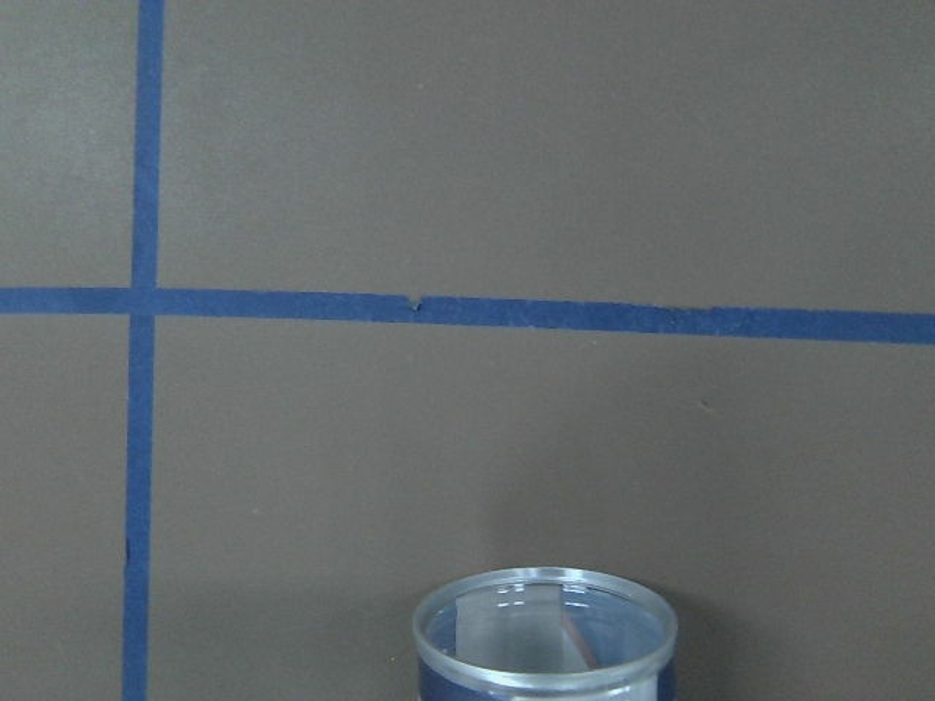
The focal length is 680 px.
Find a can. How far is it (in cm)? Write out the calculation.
Location: (520, 634)
Opposite edges: (414, 633), (675, 633)
Size in pixels = 675 − 414 = 261 px
Physical size ≈ 8.0 cm
Distance from the camera = focal length × physical size ÷ size in pixels = 680 × 8.0 ÷ 261 = 20.8 cm
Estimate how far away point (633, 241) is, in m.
0.23
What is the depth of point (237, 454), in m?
0.25
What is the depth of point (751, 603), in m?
0.23
